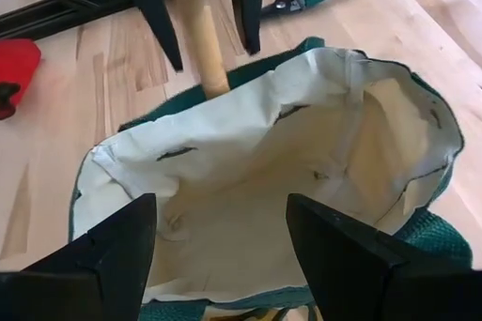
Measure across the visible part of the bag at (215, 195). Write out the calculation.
True size: about 18.8 cm
Endpoints: (70, 232), (461, 133)
Size in pixels = sqrt((461 - 70)^2 + (232 - 133)^2) = 403 px
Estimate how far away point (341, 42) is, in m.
0.355
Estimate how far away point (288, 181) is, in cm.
27.4
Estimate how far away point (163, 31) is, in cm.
12.1
